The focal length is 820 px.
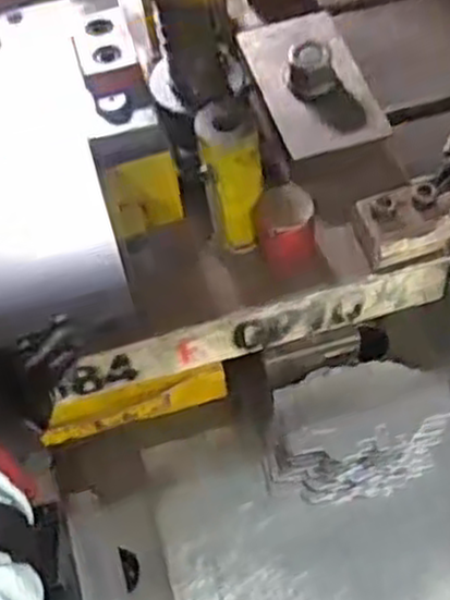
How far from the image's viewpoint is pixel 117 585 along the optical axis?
1.977 feet

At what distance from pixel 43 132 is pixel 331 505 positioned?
0.34m

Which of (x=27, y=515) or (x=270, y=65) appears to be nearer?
(x=27, y=515)

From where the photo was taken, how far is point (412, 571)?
59.2cm

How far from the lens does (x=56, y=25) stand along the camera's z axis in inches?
25.14

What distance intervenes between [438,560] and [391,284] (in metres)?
0.21

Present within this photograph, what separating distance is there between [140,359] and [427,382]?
0.22 m

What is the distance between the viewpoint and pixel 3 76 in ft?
2.03

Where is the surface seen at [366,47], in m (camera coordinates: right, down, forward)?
(0.162, -0.278, 0.972)

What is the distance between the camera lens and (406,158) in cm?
93.4

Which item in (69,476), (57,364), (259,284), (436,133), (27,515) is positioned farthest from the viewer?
(436,133)

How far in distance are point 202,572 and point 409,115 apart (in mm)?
565

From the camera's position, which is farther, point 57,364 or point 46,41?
point 46,41

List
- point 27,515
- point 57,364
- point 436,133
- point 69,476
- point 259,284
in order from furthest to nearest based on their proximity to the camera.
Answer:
point 436,133
point 69,476
point 259,284
point 57,364
point 27,515

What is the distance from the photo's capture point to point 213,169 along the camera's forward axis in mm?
568

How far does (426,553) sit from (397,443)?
94mm

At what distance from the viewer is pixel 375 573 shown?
1.950ft

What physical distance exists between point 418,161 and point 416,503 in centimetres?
43.9

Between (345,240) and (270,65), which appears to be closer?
(345,240)

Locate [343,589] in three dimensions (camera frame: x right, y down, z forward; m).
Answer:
(0.089, 0.219, 0.590)

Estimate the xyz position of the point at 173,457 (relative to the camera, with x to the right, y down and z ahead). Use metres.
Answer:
(-0.042, 0.131, 0.672)

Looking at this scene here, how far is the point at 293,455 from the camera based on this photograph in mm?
599

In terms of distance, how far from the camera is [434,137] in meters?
0.92
